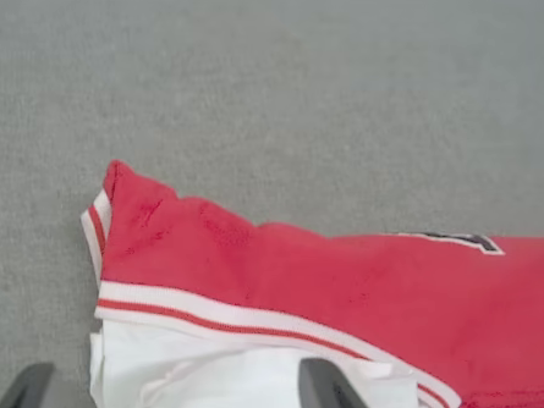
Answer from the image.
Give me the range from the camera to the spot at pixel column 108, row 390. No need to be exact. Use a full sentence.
The depth of the spot at pixel column 108, row 390 is 0.23 metres.

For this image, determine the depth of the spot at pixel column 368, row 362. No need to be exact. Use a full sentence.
The camera's distance to the spot at pixel column 368, row 362 comes out to 0.25 metres.

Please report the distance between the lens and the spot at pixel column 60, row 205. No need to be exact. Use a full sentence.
From the viewpoint of this photo, the spot at pixel column 60, row 205 is 0.30 metres away.

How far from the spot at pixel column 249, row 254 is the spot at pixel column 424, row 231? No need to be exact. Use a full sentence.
In the real scene, the spot at pixel column 424, row 231 and the spot at pixel column 249, row 254 are separated by 0.11 metres, point to point.

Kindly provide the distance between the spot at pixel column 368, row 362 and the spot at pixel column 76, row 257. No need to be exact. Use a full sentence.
A string stretched from the spot at pixel column 368, row 362 to the spot at pixel column 76, row 257 would measure 0.14 metres.

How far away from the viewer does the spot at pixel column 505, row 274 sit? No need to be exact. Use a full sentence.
The range from the camera to the spot at pixel column 505, row 274 is 0.32 metres.

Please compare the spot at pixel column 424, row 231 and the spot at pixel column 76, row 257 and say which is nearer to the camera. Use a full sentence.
Depth-wise, of the spot at pixel column 424, row 231 and the spot at pixel column 76, row 257, the nearer is the spot at pixel column 76, row 257.

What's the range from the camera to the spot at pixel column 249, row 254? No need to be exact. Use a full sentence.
The range from the camera to the spot at pixel column 249, row 254 is 0.27 metres.

